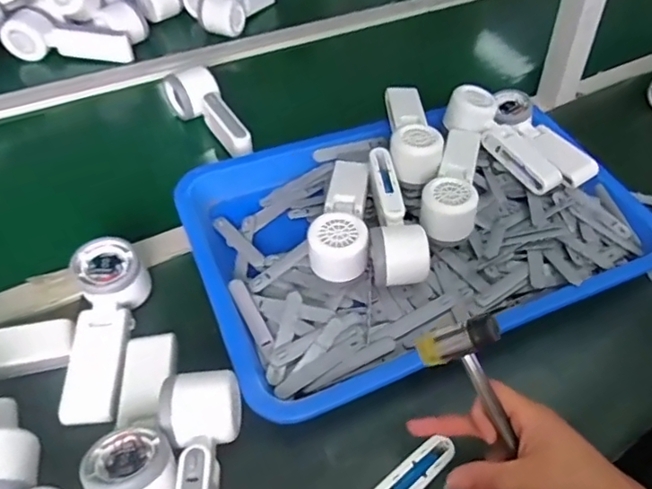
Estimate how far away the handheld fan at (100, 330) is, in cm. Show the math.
Edge pixels: (111, 236), (99, 423)
Real span ≈ 16.8 cm
Apparent span = √((111 - 99)² + (423 - 236)²) = 187 px
Focal length ≈ 550 px
Distance from the camera = focal length × real span / apparent span = 550 × 16.8 / 187 = 49.4 cm
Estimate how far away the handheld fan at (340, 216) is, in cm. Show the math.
Edge pixels: (339, 160), (339, 283)
Real span ≈ 12.8 cm
Apparent span = 283 - 160 = 123 px
Distance from the camera = focal length × real span / apparent span = 550 × 12.8 / 123 = 57.2 cm
